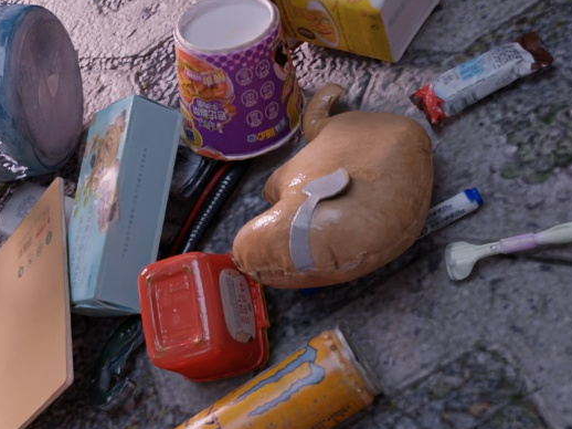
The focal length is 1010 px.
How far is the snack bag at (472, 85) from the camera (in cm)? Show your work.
Edge pixels: (419, 111), (542, 44)
Physical size ≈ 10.5 cm
Size in the image = √((542 − 419)² + (111 − 44)²) = 140 px
Distance = focal length × physical size ÷ size in the image = 1010 × 10.5 ÷ 140 = 75.8 cm
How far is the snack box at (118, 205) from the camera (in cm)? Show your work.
Edge pixels: (138, 95), (97, 315)
Physical size ≈ 18.3 cm
Size in the image = √((138 − 97)² + (315 − 95)²) = 224 px
Distance = focal length × physical size ÷ size in the image = 1010 × 18.3 ÷ 224 = 82.5 cm
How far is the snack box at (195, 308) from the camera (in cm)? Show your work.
Edge pixels: (140, 316), (267, 316)
Physical size ≈ 9.3 cm
Size in the image = 267 − 140 = 127 px
Distance = focal length × physical size ÷ size in the image = 1010 × 9.3 ÷ 127 = 74.0 cm
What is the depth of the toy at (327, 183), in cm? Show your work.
Edge pixels: (393, 113), (298, 288)
Physical size ≈ 14.7 cm
Size in the image = √((393 − 298)² + (288 − 113)²) = 199 px
Distance = focal length × physical size ÷ size in the image = 1010 × 14.7 ÷ 199 = 74.6 cm
